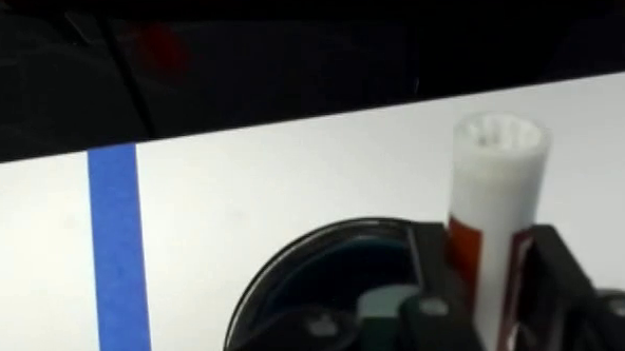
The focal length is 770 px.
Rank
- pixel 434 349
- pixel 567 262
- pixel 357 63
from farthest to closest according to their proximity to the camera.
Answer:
pixel 357 63 → pixel 567 262 → pixel 434 349

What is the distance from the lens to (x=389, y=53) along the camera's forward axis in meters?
1.14

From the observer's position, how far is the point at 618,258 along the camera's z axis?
344 millimetres

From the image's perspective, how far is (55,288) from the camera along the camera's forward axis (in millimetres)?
365

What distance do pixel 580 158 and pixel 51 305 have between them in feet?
0.84

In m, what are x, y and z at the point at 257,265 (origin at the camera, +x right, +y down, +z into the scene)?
(-0.025, 0.042, 0.358)

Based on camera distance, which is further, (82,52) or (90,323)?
(82,52)

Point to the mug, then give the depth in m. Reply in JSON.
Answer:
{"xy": [302, 272], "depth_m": 0.267}

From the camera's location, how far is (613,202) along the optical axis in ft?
1.15

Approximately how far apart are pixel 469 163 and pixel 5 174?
0.29 metres

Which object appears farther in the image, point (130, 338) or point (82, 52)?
point (82, 52)

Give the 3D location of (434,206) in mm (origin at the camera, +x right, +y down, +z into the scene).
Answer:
(57, 14, 357)

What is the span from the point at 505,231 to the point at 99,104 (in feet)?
3.68

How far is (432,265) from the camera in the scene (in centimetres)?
14.5

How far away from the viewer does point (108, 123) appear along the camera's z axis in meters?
1.20

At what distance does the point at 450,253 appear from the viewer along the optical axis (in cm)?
16.3

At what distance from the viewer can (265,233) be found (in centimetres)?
36.1
